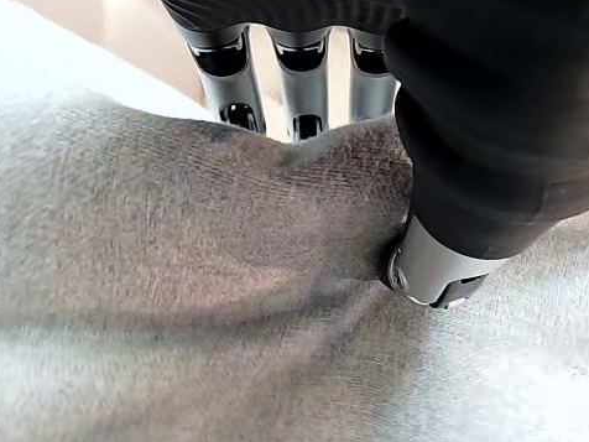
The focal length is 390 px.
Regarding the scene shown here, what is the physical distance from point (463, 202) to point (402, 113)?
0.067ft

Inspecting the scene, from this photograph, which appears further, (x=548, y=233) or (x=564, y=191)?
(x=548, y=233)

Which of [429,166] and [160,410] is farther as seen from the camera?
[160,410]

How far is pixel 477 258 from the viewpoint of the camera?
2.88 inches

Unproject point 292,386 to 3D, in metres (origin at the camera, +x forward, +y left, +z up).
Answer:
(0.101, 0.000, -0.043)

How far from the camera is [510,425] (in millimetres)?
97

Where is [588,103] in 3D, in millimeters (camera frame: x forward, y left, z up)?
(45, -36, 15)

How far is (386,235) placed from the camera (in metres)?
0.09

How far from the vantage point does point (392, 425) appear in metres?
0.10

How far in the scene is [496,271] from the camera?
10.8 centimetres

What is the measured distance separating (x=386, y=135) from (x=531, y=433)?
8.8 centimetres

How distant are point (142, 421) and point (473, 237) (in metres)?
0.09

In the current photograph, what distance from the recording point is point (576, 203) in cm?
5.9

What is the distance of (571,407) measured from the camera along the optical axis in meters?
0.10

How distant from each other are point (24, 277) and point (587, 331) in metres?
0.15

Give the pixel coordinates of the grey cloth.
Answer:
(181, 320)

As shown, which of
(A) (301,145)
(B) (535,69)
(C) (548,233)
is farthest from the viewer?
(C) (548,233)

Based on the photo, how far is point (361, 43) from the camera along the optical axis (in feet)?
0.37
